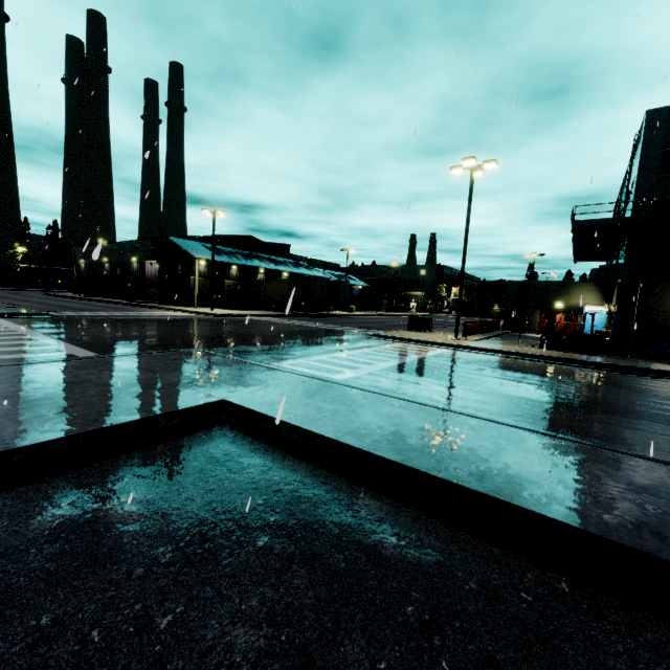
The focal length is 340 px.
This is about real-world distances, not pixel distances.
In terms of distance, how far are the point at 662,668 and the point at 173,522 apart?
4.12 meters

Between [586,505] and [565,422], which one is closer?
[586,505]

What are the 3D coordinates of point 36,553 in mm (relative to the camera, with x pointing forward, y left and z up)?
(2963, 2643, -1931)

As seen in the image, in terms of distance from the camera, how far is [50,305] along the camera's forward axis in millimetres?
30812

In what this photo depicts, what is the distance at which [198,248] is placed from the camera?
129ft

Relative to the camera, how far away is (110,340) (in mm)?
13305

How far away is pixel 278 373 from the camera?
843 cm

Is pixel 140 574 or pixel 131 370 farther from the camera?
pixel 131 370

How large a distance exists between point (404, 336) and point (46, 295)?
2203 inches

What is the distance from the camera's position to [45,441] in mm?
4074

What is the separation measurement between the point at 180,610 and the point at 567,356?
58.2 feet

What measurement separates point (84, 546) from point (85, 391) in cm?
383

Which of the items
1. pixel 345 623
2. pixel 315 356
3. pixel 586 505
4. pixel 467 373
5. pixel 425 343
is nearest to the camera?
pixel 345 623

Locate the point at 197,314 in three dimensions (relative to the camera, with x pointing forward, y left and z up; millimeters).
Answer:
(30594, 12572, 1864)

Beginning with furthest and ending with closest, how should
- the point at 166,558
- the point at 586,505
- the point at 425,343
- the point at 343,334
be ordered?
the point at 343,334 → the point at 425,343 → the point at 586,505 → the point at 166,558

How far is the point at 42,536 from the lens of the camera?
3.16 meters

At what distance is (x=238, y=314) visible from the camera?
103ft

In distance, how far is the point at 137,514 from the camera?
11.7 feet

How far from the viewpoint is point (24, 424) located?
4.49 m

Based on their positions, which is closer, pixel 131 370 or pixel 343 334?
pixel 131 370

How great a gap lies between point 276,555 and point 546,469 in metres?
3.37

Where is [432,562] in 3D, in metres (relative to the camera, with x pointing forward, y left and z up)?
(3.15, -0.92, -2.14)

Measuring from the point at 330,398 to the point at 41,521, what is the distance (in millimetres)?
4344
